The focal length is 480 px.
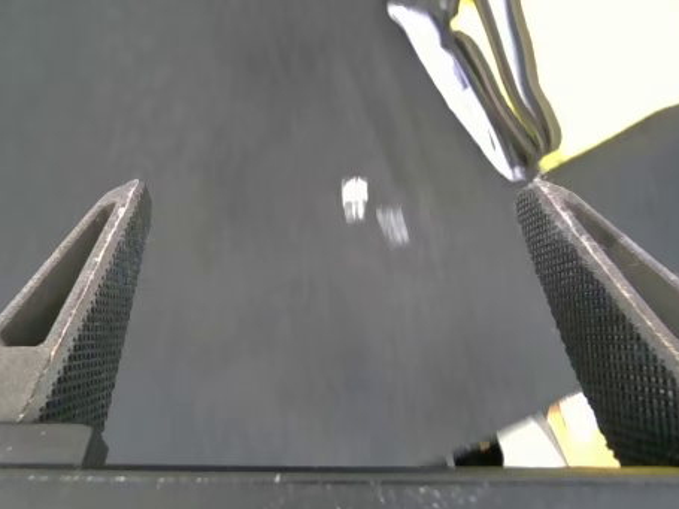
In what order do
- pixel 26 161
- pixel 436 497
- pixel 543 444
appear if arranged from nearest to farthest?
pixel 436 497
pixel 26 161
pixel 543 444

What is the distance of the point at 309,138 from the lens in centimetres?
36.2

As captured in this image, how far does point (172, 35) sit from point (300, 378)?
26.9 centimetres

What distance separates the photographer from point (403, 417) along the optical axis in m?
0.370

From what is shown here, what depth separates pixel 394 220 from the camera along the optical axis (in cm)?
37.7

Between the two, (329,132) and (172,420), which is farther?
(329,132)

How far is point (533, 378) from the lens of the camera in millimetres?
400

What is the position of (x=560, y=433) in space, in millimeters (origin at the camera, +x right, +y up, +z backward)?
(173, -142, -404)

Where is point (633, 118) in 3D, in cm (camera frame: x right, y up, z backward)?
(20.8, 9.7, -37.2)

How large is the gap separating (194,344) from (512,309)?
24.7cm

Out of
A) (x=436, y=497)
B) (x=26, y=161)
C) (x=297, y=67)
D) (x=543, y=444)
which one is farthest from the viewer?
(x=543, y=444)

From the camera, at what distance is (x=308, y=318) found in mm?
355

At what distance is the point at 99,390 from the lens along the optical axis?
3.50 inches

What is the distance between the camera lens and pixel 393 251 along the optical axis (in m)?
0.376

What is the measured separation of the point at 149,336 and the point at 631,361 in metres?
0.300

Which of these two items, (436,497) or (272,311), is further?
(272,311)

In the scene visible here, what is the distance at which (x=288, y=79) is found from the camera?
361 millimetres

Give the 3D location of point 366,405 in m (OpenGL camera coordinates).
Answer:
(0.019, -0.112, -0.363)

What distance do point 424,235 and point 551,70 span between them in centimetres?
14.0

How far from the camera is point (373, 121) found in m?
0.376

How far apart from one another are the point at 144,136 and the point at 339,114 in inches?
5.74

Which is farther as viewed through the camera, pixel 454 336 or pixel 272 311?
pixel 454 336
